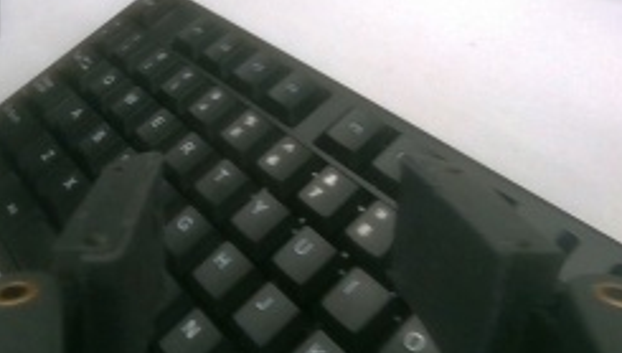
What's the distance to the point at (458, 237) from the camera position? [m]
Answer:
It's about 0.082 metres away.
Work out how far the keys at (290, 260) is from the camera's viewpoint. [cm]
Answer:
About 15.4 centimetres.
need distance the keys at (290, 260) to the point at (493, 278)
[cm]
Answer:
It's about 8.5 centimetres.
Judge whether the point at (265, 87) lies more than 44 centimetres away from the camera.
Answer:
No
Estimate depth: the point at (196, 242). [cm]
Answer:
16.2 centimetres or so.
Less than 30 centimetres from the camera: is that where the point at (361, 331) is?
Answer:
Yes
